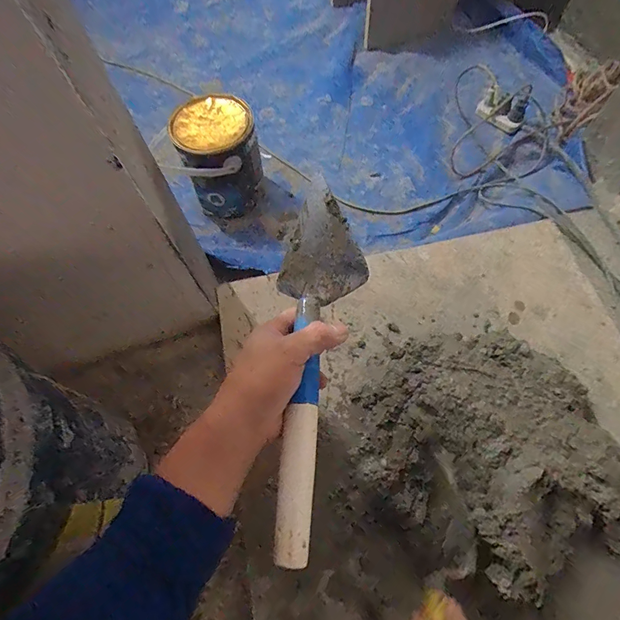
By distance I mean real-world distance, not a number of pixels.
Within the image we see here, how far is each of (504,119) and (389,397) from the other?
2.664ft

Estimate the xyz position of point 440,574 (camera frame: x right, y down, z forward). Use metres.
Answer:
(0.143, 0.291, 0.412)

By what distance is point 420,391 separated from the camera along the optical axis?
54.8cm

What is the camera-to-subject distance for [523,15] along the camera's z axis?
1043mm

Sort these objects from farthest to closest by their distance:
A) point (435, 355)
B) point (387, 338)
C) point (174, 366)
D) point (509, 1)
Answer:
point (509, 1), point (174, 366), point (387, 338), point (435, 355)

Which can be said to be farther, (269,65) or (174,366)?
(269,65)

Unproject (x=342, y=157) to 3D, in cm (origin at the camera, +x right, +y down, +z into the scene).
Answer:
(8.0, -37.6, 92.7)

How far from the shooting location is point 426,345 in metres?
0.578

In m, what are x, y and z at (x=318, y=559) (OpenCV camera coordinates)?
(0.012, 0.333, 0.500)

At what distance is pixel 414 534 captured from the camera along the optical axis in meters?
0.488

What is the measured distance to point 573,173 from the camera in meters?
0.823

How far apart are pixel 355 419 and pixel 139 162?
0.453 meters

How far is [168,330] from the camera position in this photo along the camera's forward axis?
65.5 cm

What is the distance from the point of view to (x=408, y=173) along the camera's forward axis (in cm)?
89.9

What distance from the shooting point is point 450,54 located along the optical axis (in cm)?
108.5

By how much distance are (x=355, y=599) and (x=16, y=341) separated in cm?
58.1

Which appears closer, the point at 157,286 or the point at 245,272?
the point at 157,286

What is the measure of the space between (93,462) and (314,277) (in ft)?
1.085

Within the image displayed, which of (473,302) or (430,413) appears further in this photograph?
(473,302)

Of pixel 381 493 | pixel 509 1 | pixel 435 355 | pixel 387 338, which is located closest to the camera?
pixel 381 493

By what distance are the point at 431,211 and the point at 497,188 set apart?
165 millimetres

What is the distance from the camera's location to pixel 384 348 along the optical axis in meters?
0.626

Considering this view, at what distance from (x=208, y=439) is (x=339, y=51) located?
1.228m
